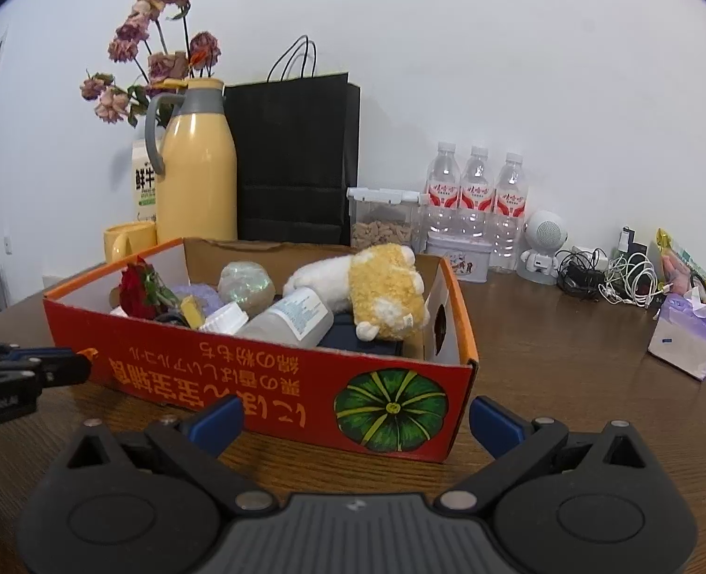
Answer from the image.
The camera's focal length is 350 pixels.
camera-to-spot at pixel [253, 306] distance:
32.8 cm
estimated depth of the spot at pixel [331, 207]:
56.4 cm
the spot at pixel [279, 169] rearward offset from the spot at pixel [194, 117]:
12.5 cm
